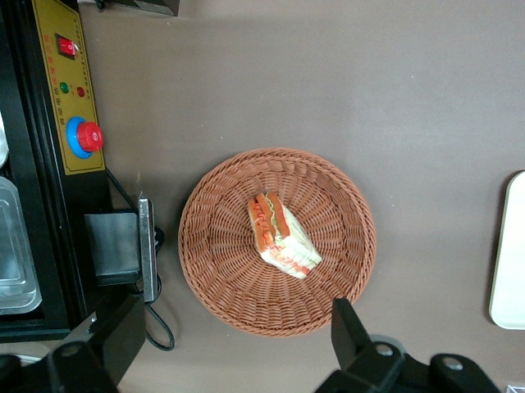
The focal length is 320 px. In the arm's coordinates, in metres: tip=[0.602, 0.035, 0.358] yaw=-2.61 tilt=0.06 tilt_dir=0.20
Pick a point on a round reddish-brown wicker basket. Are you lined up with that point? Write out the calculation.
Round reddish-brown wicker basket: at (265, 302)
Where the gripper would land: (266, 208)
Gap right in the picture: about -0.005 m
Gap up in the picture: about -0.169 m
Picture right, in the arm's axes = (cos(yaw), sin(yaw)) = (cos(-2.61), sin(-2.61)) = (-0.862, -0.507)
Picture up, in the arm's axes = (-sin(yaw), cos(yaw)) = (0.507, -0.862)
Move = gap right * picture right + gap up * picture up = -0.005 * (-0.862, -0.507) + (-0.169) * (0.507, -0.862) = (-0.081, 0.148) m
Target = tip + move = (0.602, 0.035) + (-0.081, 0.148) = (0.521, 0.183) m
Distance to move = sqrt((-0.081)^2 + 0.148^2) = 0.169 m
Lined up (within 0.02 m)? 0.169 >= 0.02, so no
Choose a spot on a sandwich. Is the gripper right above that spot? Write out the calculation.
Sandwich: at (283, 243)
Where the gripper would land: (266, 208)
Gap right in the picture: about 0.024 m
Gap up in the picture: about -0.035 m
Picture right, in the arm's axes = (cos(yaw), sin(yaw)) = (cos(-2.61), sin(-2.61)) = (-0.862, -0.507)
Picture up, in the arm's axes = (-sin(yaw), cos(yaw)) = (0.507, -0.862)
Move = gap right * picture right + gap up * picture up = 0.024 * (-0.862, -0.507) + (-0.035) * (0.507, -0.862) = (-0.038, 0.018) m
Target = tip + move = (0.602, 0.035) + (-0.038, 0.018) = (0.564, 0.053) m
Distance to move = sqrt((-0.038)^2 + 0.018^2) = 0.042 m
Lined up (within 0.02 m)? 0.042 >= 0.02, so no
